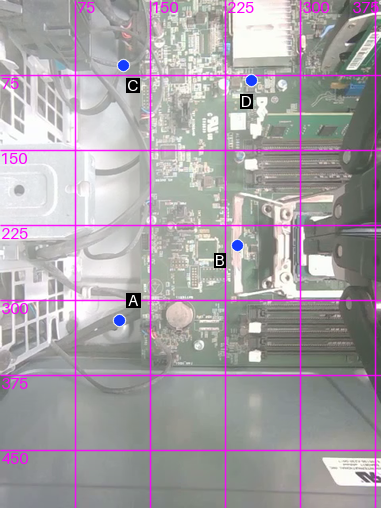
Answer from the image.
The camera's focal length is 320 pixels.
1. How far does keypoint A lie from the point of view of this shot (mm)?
250 mm.
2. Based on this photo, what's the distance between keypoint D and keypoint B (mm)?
124 mm.
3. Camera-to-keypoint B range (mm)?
237 mm.
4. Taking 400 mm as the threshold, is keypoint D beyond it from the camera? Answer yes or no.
No.
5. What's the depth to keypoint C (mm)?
233 mm.
